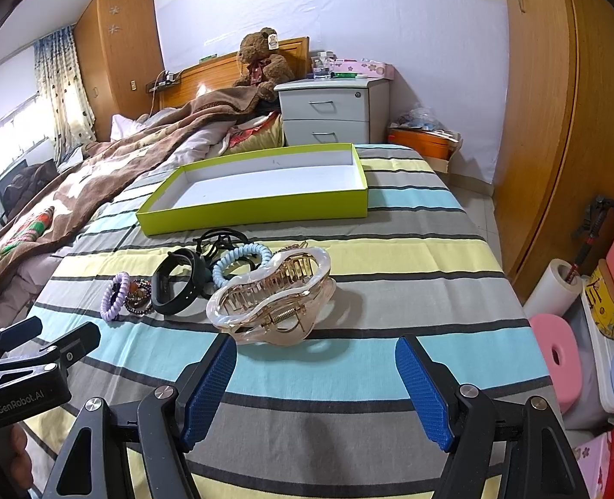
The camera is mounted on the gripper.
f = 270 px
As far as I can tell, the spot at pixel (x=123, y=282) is 21 cm from the camera.
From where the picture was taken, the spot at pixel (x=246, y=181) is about 37 cm away.
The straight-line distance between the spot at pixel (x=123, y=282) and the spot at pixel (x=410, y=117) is 139 cm.
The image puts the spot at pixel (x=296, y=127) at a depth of 108 cm.
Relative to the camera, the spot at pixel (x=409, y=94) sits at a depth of 114 cm.
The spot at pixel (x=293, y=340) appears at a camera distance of 17 cm.
